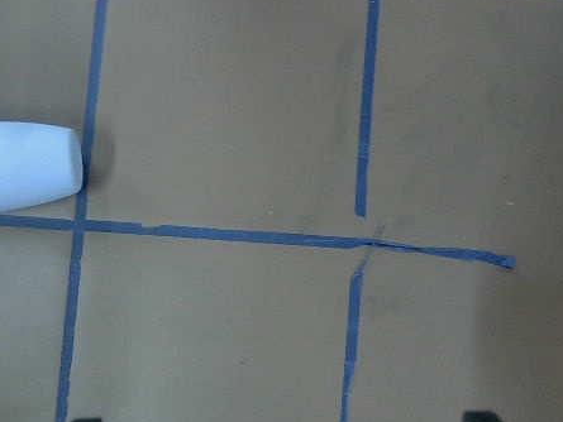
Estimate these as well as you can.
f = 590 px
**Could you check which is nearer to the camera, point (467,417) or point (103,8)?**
point (467,417)

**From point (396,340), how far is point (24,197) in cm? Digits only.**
33.3

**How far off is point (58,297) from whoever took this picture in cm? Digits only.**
49.9

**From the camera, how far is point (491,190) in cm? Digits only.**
53.0

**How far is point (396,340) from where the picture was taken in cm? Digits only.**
51.6

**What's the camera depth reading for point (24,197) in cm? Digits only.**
45.4

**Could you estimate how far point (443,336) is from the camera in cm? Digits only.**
51.9

